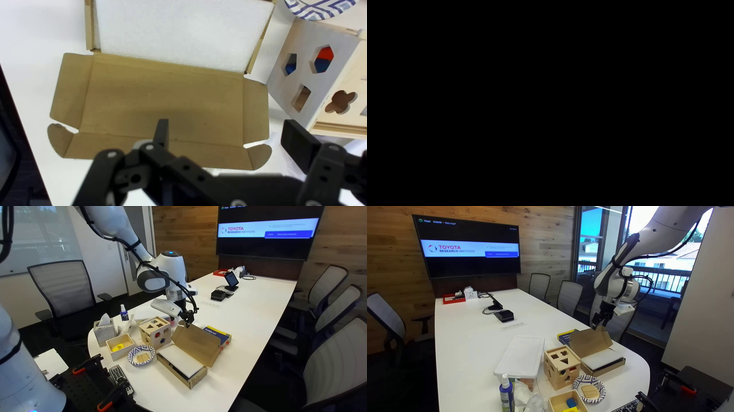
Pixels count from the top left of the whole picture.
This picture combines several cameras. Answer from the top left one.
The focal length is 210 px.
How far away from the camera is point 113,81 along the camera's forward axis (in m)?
0.316

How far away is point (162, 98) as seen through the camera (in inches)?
12.88

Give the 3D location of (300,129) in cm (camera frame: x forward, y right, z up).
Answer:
(13.9, 7.7, -1.7)

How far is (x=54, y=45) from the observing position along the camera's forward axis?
34.8 centimetres

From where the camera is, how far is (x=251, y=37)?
32.0cm

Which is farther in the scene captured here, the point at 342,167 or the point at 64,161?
the point at 64,161

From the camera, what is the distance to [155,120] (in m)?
0.317

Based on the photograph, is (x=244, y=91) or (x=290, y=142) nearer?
(x=290, y=142)

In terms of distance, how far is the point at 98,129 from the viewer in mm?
296

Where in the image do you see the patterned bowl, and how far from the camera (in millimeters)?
[322, 10], 337 millimeters

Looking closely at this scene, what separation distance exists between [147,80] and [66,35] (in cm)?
15.3

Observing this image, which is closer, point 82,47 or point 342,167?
point 342,167

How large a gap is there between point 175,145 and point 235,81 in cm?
14.9

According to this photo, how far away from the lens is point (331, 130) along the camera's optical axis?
335mm

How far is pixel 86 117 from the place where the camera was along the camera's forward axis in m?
0.296

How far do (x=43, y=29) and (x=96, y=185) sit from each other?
34.4 centimetres

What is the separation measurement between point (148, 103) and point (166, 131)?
7.37 inches

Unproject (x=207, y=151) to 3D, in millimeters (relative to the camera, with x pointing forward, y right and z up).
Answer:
(310, 34, -69)
